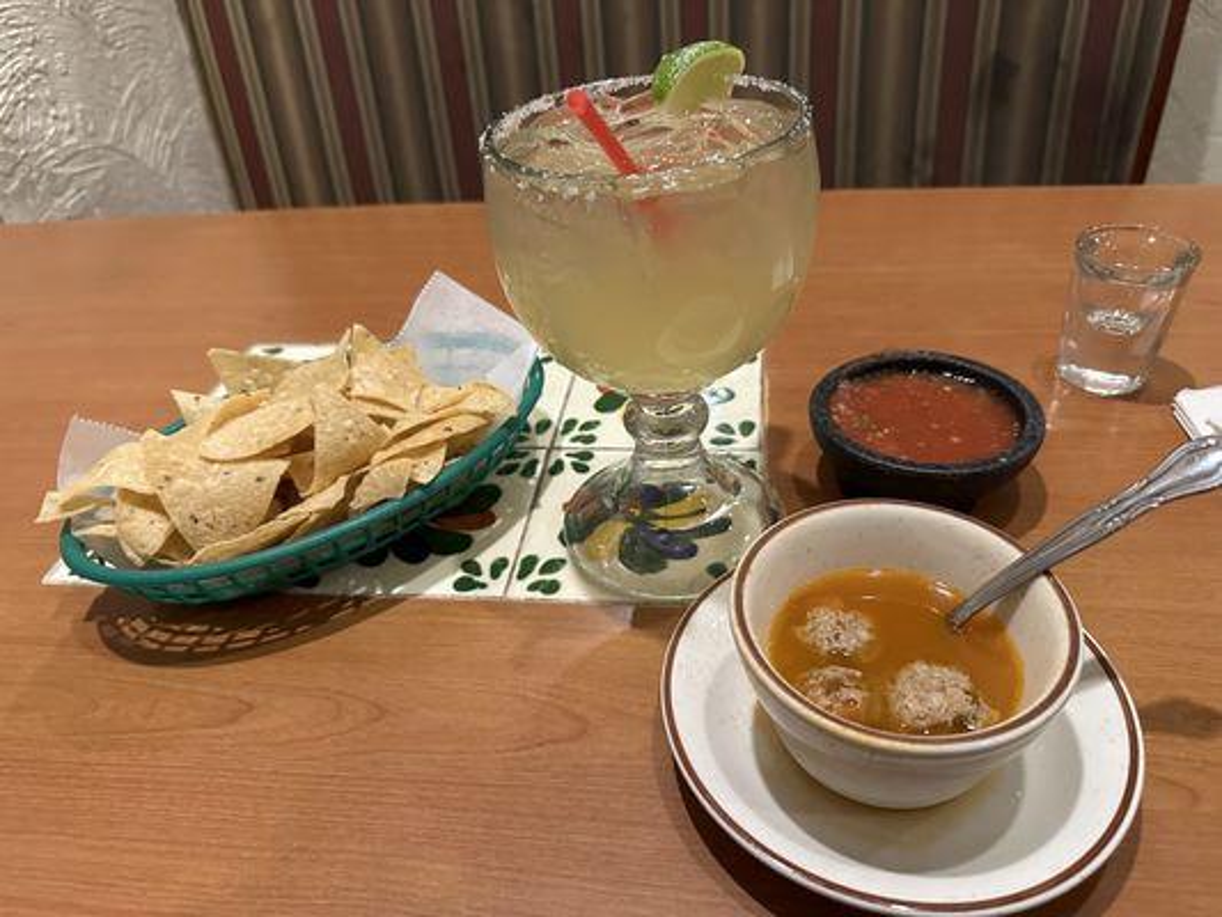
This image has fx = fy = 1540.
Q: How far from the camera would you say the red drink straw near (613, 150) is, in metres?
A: 0.539
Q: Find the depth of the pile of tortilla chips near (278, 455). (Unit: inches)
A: 23.6
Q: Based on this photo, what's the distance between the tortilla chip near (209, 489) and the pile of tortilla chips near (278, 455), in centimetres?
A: 3.6
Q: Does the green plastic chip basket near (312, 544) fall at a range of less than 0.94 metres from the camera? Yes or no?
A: yes
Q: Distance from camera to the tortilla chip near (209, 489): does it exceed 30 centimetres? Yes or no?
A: yes
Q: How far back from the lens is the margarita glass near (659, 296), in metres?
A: 0.543
